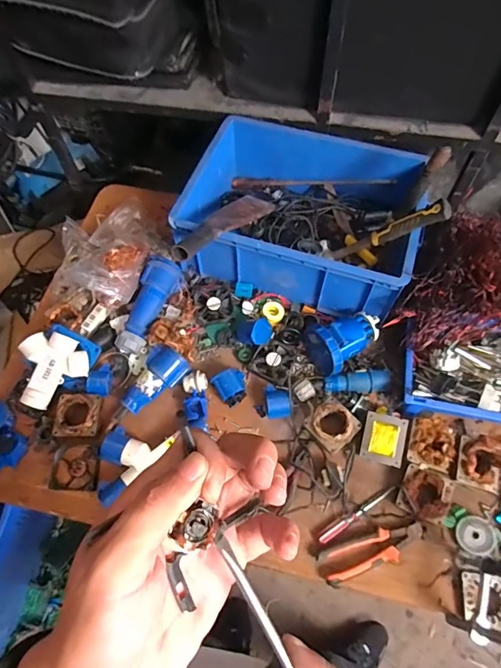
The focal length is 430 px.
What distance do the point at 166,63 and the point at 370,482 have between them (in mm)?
1013

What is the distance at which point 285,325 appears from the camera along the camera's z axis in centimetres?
92.8

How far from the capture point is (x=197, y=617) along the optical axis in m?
0.208

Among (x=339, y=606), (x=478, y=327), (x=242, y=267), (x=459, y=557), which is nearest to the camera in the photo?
(x=459, y=557)

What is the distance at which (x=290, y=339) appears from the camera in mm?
928

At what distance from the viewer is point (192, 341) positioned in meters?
0.922

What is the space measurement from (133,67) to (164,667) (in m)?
1.080

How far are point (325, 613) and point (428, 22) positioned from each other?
5.115 ft

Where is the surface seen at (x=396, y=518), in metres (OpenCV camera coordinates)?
(0.257, 0.325, 0.754)

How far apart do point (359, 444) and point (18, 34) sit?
3.667 ft

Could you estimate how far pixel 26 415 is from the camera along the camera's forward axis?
857 millimetres

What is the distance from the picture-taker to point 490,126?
944 mm

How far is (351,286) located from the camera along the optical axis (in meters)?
0.840

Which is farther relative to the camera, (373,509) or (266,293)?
(266,293)

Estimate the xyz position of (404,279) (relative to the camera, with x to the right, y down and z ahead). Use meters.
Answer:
(0.282, -0.100, 0.782)

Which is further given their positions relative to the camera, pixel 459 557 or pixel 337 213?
pixel 337 213

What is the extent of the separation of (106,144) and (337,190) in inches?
47.73

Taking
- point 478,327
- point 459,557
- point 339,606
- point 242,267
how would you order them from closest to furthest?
1. point 459,557
2. point 478,327
3. point 242,267
4. point 339,606

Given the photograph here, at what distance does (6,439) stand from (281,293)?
24.50 inches

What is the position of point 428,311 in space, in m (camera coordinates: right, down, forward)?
(0.338, -0.042, 0.811)

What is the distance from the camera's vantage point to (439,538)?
0.754 metres

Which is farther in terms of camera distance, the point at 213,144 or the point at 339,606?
the point at 339,606

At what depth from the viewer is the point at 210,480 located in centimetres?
19.8
